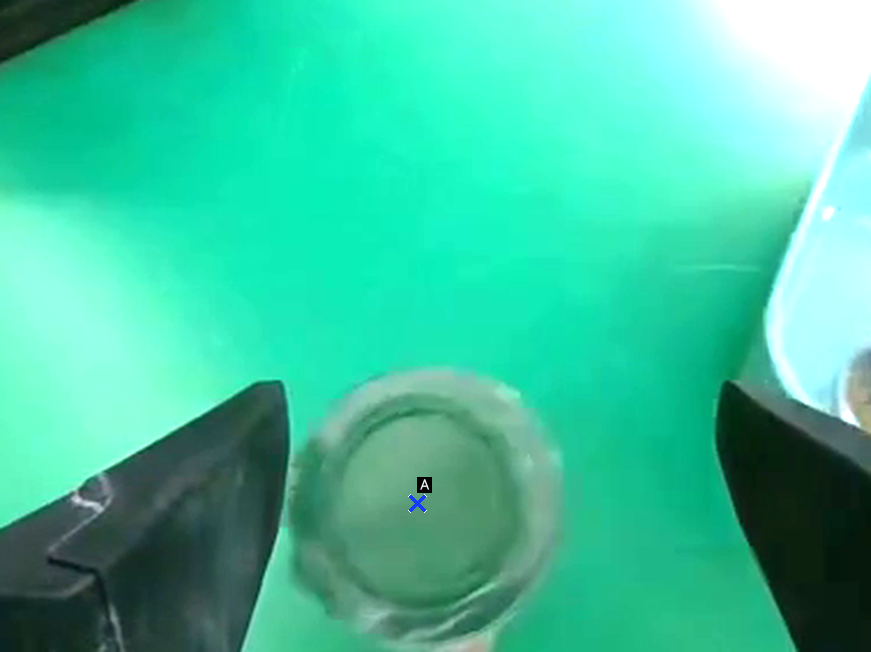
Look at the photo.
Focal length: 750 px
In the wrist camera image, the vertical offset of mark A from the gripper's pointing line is 2 centimeters down.
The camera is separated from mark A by 12 centimeters.
